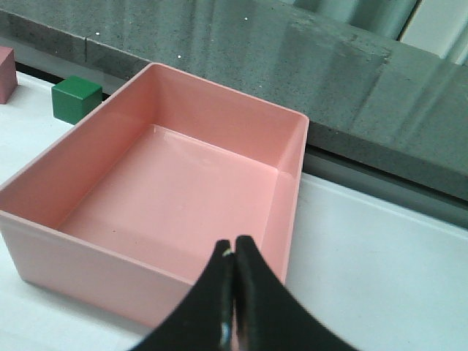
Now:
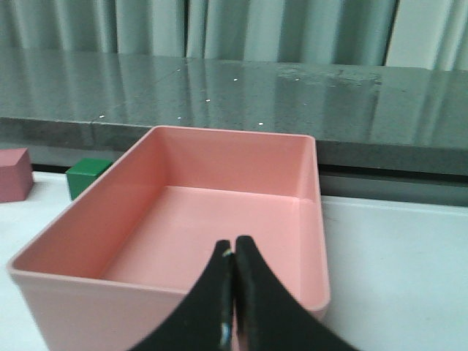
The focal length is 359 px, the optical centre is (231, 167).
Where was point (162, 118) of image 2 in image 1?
[161, 52]
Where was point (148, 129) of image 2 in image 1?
[145, 63]
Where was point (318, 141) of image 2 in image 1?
[311, 122]
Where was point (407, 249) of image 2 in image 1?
[360, 244]
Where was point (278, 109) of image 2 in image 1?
[282, 71]
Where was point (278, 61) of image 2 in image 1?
[295, 4]
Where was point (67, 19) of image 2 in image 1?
out of view
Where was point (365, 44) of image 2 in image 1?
[387, 13]
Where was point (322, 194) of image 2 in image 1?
[302, 171]
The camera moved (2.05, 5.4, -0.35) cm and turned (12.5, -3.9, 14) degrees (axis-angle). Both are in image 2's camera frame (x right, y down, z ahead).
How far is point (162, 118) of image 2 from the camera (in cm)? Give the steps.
Same point in image 1: (161, 52)
Lens distortion: small
Without the rotation = (161, 52) rotated by (-12.5, 3.9, -14) degrees = (173, 150)
Shift in y = 150 - 118 = 32 px
Pixels from centre = 150 - 167 = -17 px
Depth = (focal length * move down - pixels from centre * move ahead) / shift = (359 * 5.4 - (-17) * (-0.35)) / 32 = (1938.6 - 5.95) / 32 = 1932.65 / 32 = 60.4 cm
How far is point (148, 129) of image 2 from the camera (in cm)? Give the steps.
Same point in image 1: (145, 63)
Lens distortion: small
Without the rotation = (145, 63) rotated by (-12.5, 3.9, -14) degrees = (160, 164)
Shift in y = 164 - 129 = 35 px
Pixels from centre = 164 - 167 = -3 px
Depth = (focal length * move down - pixels from centre * move ahead) / shift = (359 * 5.4 - (-3) * (-0.35)) / 35 = (1938.6 - 1.05) / 35 = 1937.55 / 35 = 55.4 cm
